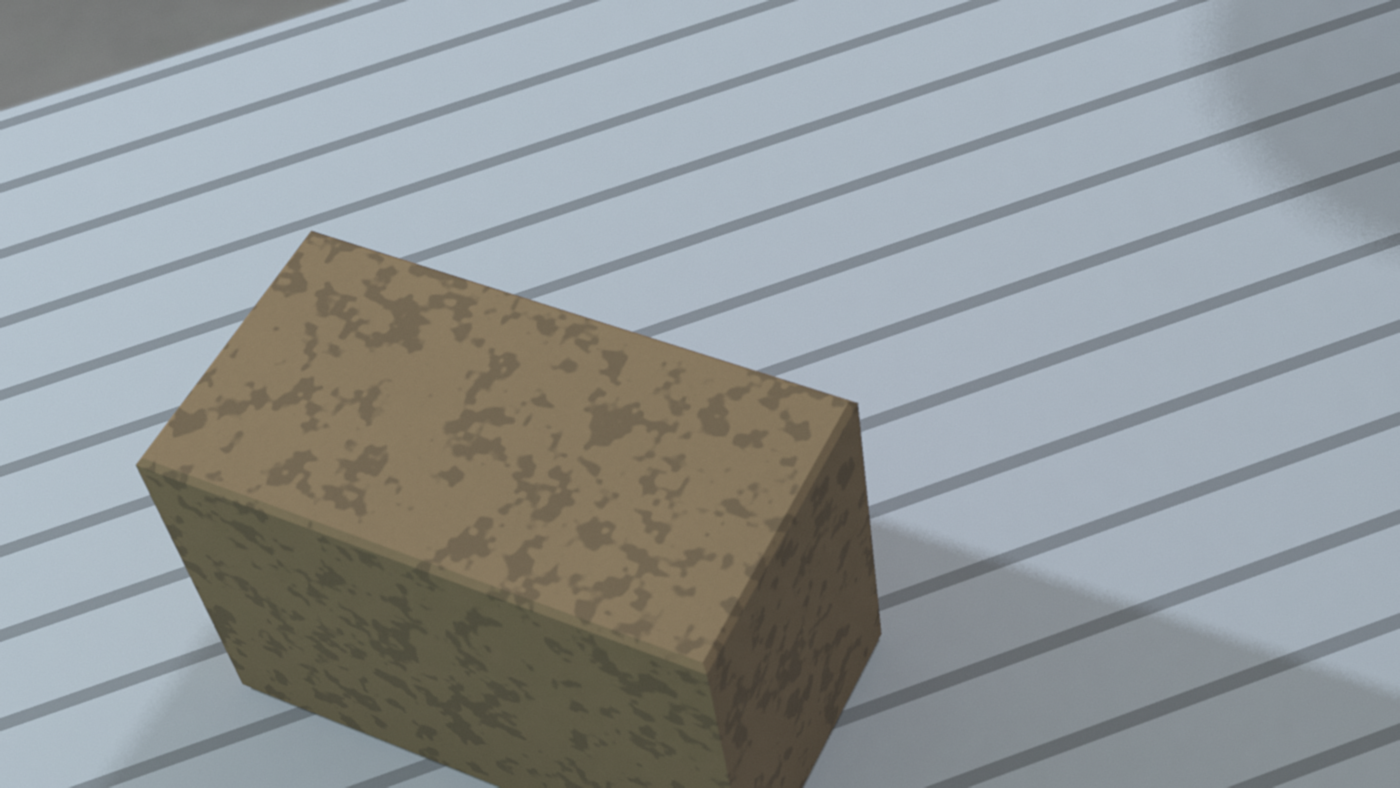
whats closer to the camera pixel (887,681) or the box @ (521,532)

the box @ (521,532)

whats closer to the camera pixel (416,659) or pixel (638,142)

pixel (416,659)

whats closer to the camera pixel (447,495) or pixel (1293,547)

pixel (447,495)

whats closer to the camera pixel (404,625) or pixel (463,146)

pixel (404,625)

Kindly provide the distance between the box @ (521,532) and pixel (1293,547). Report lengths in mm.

110 millimeters

